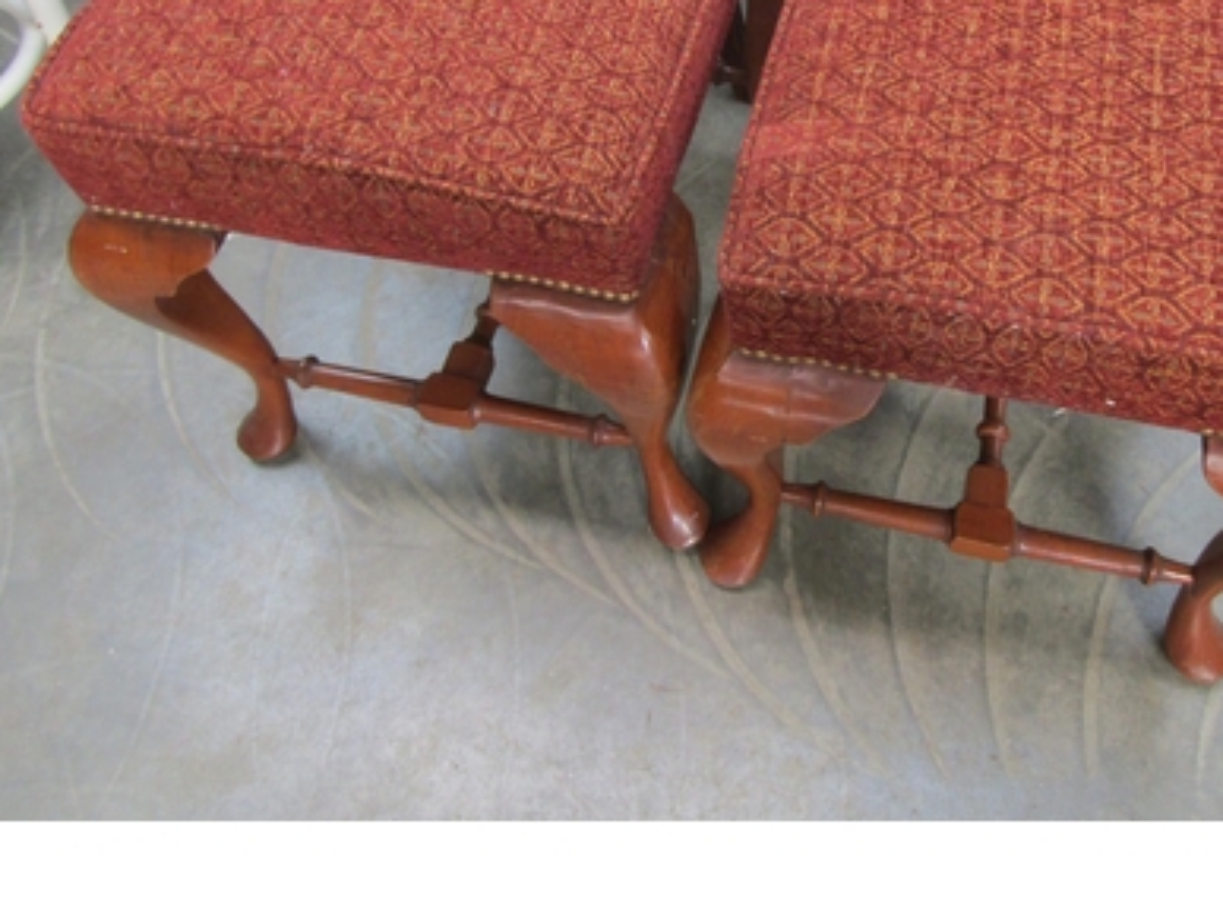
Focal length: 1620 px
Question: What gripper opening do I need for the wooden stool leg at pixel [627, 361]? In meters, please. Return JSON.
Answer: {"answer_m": 0.101}

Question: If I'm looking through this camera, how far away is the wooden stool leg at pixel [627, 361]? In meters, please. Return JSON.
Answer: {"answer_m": 1.192}

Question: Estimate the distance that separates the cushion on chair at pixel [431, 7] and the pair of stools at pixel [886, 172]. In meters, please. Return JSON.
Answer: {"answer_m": 0.351}

